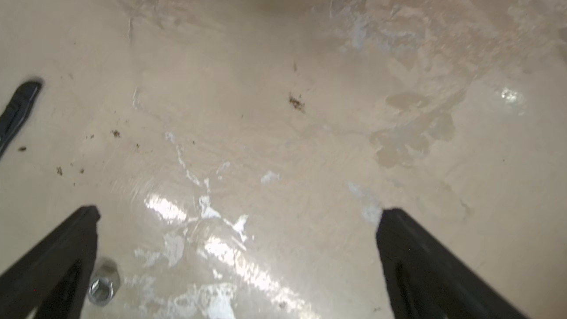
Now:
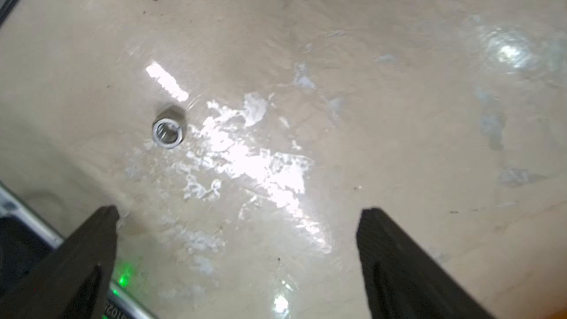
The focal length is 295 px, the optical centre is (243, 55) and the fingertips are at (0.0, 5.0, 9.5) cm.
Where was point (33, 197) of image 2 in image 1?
out of view
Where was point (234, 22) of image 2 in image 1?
[144, 175]
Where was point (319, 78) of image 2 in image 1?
[220, 206]
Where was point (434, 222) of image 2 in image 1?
out of view
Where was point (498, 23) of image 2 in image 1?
[343, 127]
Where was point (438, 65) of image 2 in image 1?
[311, 172]
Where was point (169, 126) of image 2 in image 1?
[102, 283]
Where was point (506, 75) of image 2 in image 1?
[368, 167]
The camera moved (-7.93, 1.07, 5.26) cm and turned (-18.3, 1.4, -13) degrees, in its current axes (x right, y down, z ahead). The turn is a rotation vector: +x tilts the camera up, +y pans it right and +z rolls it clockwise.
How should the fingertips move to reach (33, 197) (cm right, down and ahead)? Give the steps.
Same point in image 1: out of view, so can't triangulate
Depth by eye ≈ 19.6 cm
Right of the camera ≈ -14.0 cm
Down from the camera ≈ 8.9 cm
Offset = (right, down, depth) − fingertips = (-14.0, 8.9, 19.6) − (0.0, 5.0, 9.5) = (-14.0, 3.9, 10.1) cm
Would the fingertips close on that exact spot? no
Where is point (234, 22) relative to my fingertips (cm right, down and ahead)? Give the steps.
Same point in image 1: (144, 175)
Lens distortion: small
Without the rotation = (144, 175) rotated by (18.3, -1.4, 13) degrees = (129, 52)
Parallax in x = 129 − 234 = -105 px
Pixels from centre = 129 − 243 = -114 px
Depth = (focal length × move right − pixels from centre × move ahead) ÷ parallax = (295 × (-7.93) − (-114) × 5.26) ÷ (-105) = (-2339.35 − (-599.64)) ÷ (-105) = -1739.71 ÷ (-105) = 16.6 cm
Right of the camera = (x − centre x) × depth ÷ focal length = (234 − 243) × 16.6 ÷ 295 = -0.5 cm
Down from the camera = (y − centre y) × depth ÷ focal length = (22 − 55) × 16.6 ÷ 295 = -1.9 cm
Offset = (right, down, depth) − fingertips = (-0.5, -1.9, 16.6) − (0.0, 5.0, 9.5) = (-0.5, -6.9, 7.1) cm
Would the fingertips close on that exact spot? no
